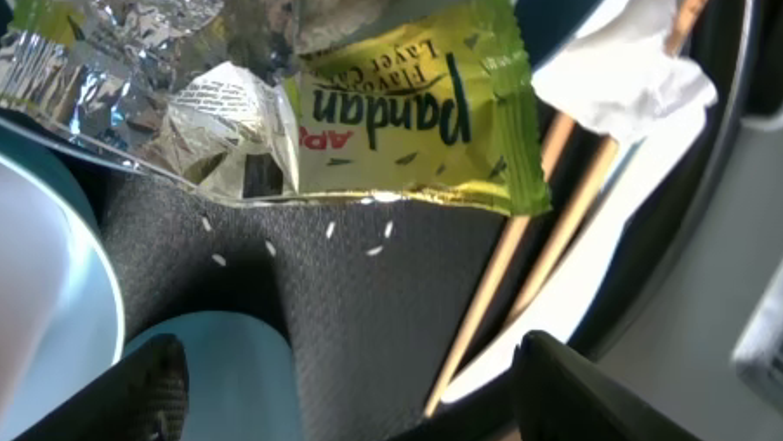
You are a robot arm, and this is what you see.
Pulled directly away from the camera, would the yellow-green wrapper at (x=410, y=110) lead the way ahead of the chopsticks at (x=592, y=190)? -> No.
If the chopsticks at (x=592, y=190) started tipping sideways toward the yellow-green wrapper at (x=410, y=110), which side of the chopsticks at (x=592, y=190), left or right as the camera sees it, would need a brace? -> Left.
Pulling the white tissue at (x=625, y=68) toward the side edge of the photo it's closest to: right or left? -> Right.
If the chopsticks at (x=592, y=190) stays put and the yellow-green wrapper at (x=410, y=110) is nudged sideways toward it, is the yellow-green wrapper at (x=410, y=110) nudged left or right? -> Right.
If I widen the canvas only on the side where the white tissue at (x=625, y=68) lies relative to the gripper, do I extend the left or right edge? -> Right.
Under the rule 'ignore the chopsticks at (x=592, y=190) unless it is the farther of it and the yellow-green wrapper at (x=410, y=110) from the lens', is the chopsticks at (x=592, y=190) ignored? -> No.
